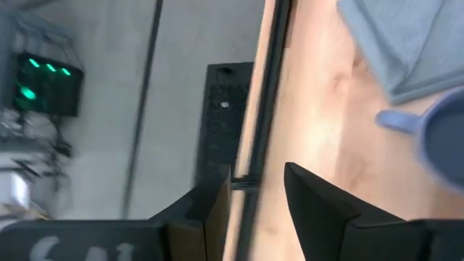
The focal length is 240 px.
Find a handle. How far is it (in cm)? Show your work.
Position in the image: (400, 120)
Edge pixels: (394, 130), (399, 111)
Span in pixels = sqrt((399 - 394)^2 + (130 - 111)^2) = 20 px
Real span: about 1.7 cm
Distance from the camera = focal length * real span / span in pixels = 240 * 1.7 / 20 = 20.4 cm
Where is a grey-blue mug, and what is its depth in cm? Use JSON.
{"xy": [436, 127], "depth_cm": 18.3}
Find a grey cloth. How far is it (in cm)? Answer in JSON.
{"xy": [407, 31], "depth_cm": 25.8}
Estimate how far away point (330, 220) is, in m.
0.064
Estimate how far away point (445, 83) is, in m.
0.247
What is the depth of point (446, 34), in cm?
24.6
